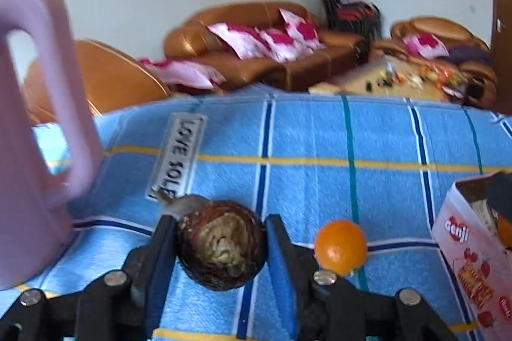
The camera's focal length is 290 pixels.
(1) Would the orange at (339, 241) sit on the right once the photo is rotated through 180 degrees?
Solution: no
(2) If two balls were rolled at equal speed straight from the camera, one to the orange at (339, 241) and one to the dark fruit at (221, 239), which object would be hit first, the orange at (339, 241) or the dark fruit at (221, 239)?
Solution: the dark fruit
